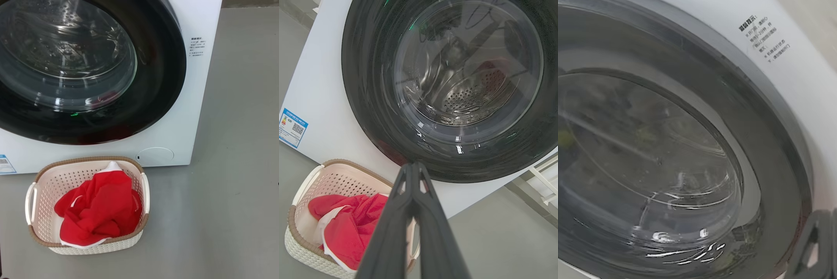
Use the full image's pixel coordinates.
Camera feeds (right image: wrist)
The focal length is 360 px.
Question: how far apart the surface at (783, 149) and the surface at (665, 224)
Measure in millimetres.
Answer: 296 millimetres

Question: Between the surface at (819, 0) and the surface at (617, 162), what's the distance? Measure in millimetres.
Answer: 343 millimetres

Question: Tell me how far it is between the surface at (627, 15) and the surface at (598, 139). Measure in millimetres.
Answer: 231 millimetres

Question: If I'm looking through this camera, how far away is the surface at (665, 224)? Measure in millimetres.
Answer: 587 millimetres

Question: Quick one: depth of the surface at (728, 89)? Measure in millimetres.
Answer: 335 millimetres

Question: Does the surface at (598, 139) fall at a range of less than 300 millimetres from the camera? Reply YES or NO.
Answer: NO

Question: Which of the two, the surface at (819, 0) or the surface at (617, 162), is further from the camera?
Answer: The surface at (617, 162)

